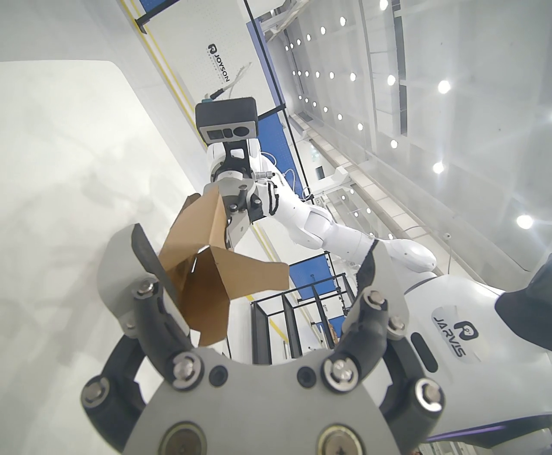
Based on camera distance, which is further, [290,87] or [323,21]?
[290,87]

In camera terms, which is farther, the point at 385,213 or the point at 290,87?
the point at 290,87

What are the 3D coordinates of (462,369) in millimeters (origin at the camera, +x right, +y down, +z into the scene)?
(312, 217, 293)

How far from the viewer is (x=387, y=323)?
0.070 m

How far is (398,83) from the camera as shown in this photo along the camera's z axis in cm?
398.7

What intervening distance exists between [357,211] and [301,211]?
6.285 meters

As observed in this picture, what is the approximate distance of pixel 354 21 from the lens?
4141 mm

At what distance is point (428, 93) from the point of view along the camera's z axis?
135.69 inches

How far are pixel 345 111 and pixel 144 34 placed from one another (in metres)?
5.508

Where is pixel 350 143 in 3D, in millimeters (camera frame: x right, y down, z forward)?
(2611, -2661, 6150)

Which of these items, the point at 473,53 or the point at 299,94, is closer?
the point at 473,53

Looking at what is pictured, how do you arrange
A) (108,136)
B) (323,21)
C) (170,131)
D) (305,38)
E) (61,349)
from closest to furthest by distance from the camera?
1. (61,349)
2. (108,136)
3. (170,131)
4. (323,21)
5. (305,38)

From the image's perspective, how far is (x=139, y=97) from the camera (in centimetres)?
163.1

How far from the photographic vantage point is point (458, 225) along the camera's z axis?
391.4 centimetres

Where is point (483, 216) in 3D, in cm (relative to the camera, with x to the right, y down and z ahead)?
(384.1, -26.7, 335.7)

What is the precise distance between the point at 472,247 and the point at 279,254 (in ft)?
12.311

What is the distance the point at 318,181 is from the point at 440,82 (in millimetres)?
3637

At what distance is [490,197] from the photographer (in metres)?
3.129

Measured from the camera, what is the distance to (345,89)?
5495 mm

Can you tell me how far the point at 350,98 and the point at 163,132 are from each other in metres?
5.601

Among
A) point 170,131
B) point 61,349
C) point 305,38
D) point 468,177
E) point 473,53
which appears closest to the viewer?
point 61,349

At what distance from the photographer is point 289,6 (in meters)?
4.550

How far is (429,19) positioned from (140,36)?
418.7cm
